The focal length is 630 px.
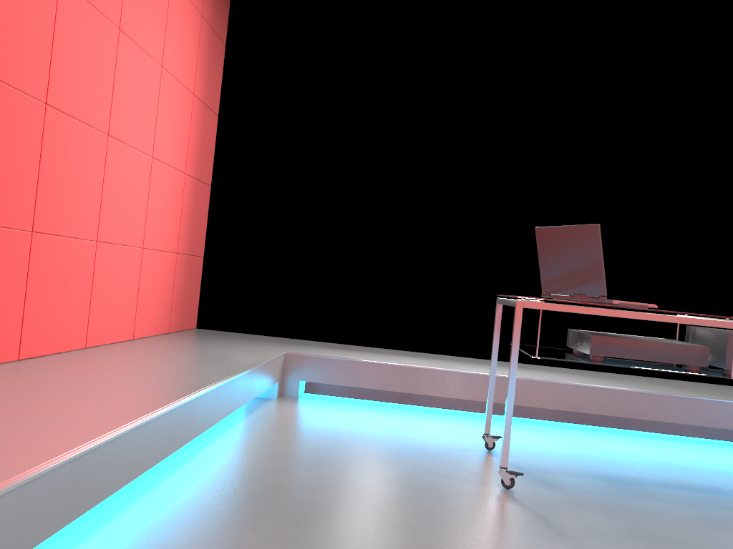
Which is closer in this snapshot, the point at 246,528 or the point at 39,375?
the point at 246,528

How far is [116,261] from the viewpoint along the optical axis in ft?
10.4

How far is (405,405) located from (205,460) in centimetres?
164

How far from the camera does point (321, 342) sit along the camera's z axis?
4.36 meters

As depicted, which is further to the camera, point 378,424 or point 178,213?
point 178,213

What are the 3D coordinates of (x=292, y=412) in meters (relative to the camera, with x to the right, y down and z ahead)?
(-0.37, 0.69, 3.19)

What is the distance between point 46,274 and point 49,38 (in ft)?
3.02

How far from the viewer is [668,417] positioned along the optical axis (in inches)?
134

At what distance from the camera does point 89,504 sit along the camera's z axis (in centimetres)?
145

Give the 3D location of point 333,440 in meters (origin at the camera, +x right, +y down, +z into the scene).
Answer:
(-0.14, 0.71, 2.70)

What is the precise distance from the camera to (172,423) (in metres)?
1.93

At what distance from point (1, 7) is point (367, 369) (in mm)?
2349

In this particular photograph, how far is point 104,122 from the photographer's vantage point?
2916mm

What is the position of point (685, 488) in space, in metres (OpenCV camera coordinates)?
(1.26, 0.85, 2.50)

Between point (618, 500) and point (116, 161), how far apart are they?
103 inches

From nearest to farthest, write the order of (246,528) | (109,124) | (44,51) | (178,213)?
(246,528)
(44,51)
(109,124)
(178,213)

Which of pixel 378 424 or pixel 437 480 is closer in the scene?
pixel 437 480

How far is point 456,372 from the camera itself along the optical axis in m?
3.49

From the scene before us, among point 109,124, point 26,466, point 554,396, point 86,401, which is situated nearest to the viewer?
point 26,466

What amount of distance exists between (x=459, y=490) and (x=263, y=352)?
5.14 ft

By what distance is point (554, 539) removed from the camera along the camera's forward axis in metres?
1.83

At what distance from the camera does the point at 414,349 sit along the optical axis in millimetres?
4313

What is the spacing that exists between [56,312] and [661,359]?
7.98 ft
